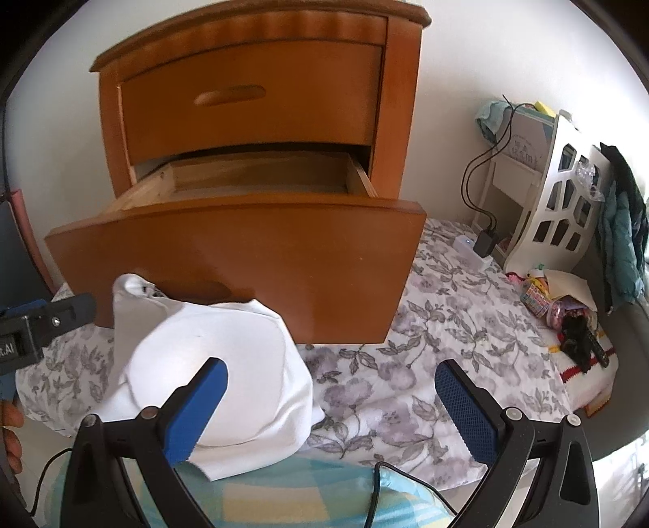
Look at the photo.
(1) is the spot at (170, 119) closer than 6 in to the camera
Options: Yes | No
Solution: No
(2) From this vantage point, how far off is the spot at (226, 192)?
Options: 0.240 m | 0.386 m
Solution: 0.386 m
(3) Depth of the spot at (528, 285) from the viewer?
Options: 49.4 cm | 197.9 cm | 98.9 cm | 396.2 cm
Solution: 49.4 cm
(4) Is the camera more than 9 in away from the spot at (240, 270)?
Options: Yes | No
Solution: No
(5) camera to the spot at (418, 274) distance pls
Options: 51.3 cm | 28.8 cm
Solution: 51.3 cm
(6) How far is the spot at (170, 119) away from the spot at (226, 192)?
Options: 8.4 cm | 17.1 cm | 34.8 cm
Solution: 17.1 cm
